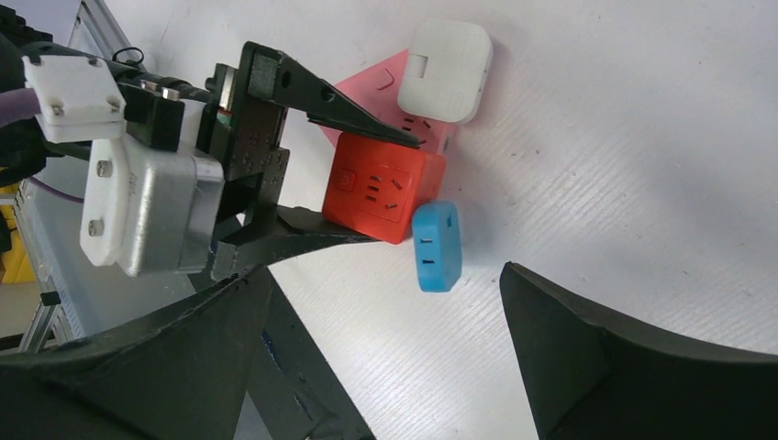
Q: fingers to the red cube socket how far
A: 10.3 cm
